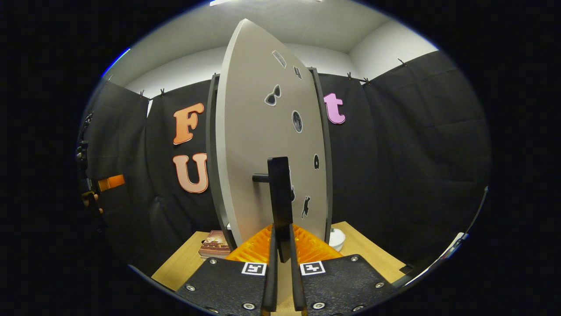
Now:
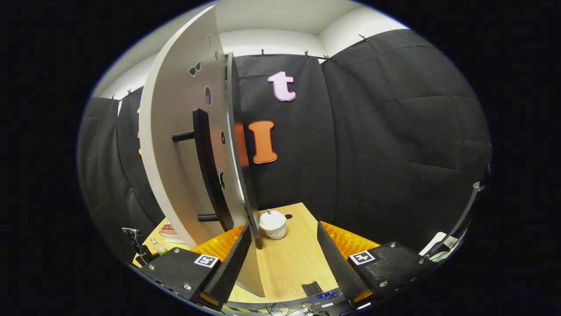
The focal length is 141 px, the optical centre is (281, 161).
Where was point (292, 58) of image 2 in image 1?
[338, 80]
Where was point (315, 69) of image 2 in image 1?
[359, 91]
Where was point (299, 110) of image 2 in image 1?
[348, 133]
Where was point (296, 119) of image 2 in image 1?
[346, 141]
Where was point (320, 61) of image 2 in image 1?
[361, 84]
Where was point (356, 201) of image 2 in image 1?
[393, 220]
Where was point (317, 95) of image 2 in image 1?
[363, 117]
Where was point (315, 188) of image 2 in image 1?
[357, 209]
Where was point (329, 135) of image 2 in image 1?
[373, 157]
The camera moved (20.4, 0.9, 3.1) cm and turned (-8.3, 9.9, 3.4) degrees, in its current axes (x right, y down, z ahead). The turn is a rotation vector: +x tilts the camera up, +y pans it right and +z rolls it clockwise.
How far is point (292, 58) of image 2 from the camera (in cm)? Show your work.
Match in image 1: (338, 80)
Lens distortion: too large to triangulate
Depth by eye ≈ 100.0 cm
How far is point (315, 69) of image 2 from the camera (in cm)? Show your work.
Match in image 1: (359, 91)
Lens distortion: too large to triangulate
Depth by eye ≈ 105.0 cm
